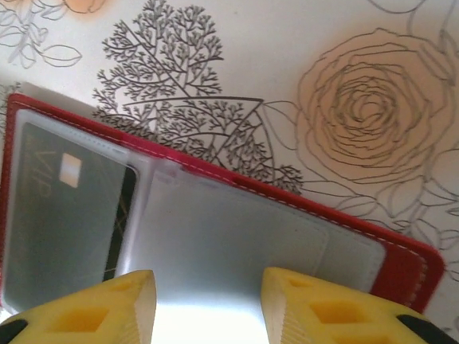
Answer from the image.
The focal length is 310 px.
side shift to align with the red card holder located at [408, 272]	5.2 cm right
